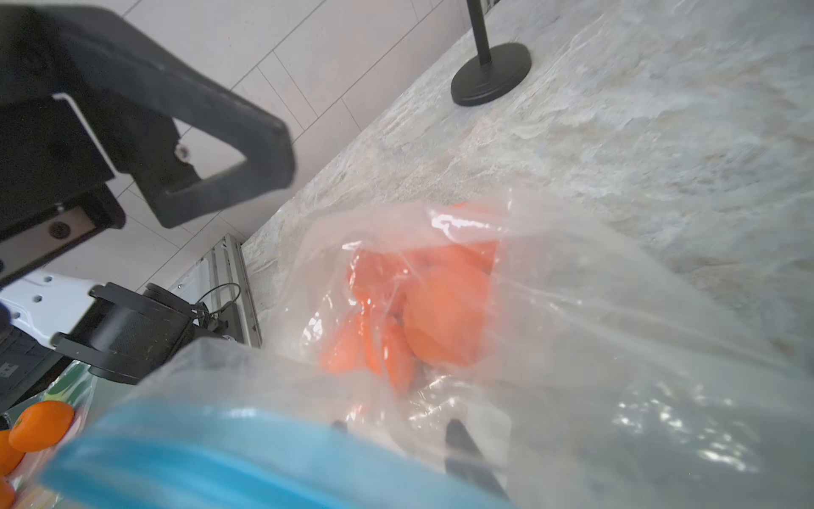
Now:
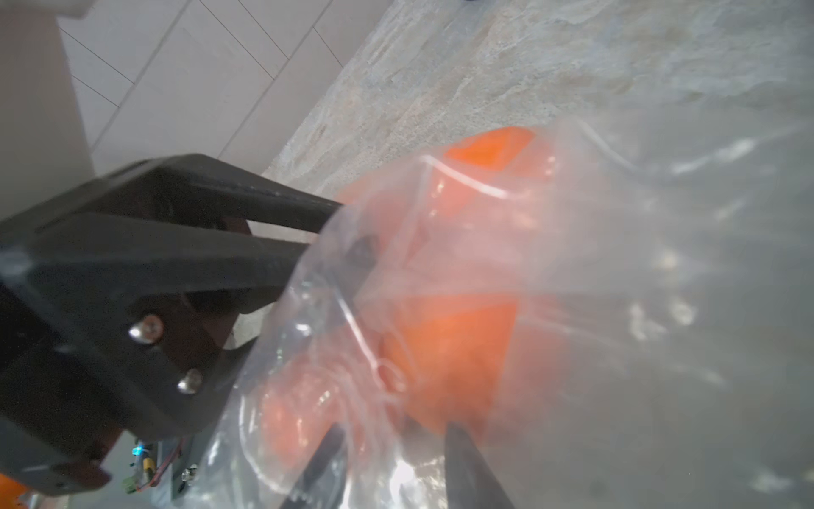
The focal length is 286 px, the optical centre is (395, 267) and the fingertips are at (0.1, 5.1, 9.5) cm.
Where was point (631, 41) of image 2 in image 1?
[553, 157]
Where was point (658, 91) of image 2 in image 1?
[563, 188]
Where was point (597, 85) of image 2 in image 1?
[532, 178]
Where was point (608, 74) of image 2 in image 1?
[539, 173]
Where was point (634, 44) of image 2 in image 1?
[554, 158]
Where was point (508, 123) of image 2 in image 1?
[480, 193]
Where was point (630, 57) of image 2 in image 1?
[551, 166]
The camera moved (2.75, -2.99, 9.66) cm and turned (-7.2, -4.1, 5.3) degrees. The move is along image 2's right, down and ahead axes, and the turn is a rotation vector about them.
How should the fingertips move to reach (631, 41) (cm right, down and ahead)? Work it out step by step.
In image 1: (553, 157)
Lens distortion: small
Without the rotation = (553, 157) rotated by (7.2, 4.1, -5.3) degrees = (578, 90)
Disparity in x = 578 − 631 = -53 px
Pixels from centre = 578 − 395 = 183 px
Depth = (focal length × move right − pixels from centre × move ahead) / disparity = (286 × 2.75 − 183 × 9.66) / (-53) = (786.5 − 1767.78) / (-53) = -981.28 / (-53) = 18.5 cm
Right of the camera ≈ 15.3 cm
Down from the camera ≈ -13.7 cm
From the fingertips = (right, down, depth) − fingertips = (15.3, -13.7, 18.5) − (0.1, 5.1, 9.5) = (15.2, -18.8, 9.0) cm
Between the fingers? no
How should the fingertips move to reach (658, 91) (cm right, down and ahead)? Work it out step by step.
In image 1: (563, 188)
Lens distortion: small
Without the rotation = (563, 188) rotated by (7.2, 4.1, -5.3) degrees = (590, 125)
Disparity in x = 590 − 658 = -68 px
Pixels from centre = 590 − 395 = 195 px
Depth = (focal length × move right − pixels from centre × move ahead) / disparity = (286 × 2.75 − 195 × 9.66) / (-68) = (786.5 − 1883.7) / (-68) = -1097.2 / (-68) = 16.1 cm
Right of the camera ≈ 14.9 cm
Down from the camera ≈ -9.3 cm
From the fingertips = (right, down, depth) − fingertips = (14.9, -9.3, 16.1) − (0.1, 5.1, 9.5) = (14.8, -14.4, 6.6) cm
Between the fingers? no
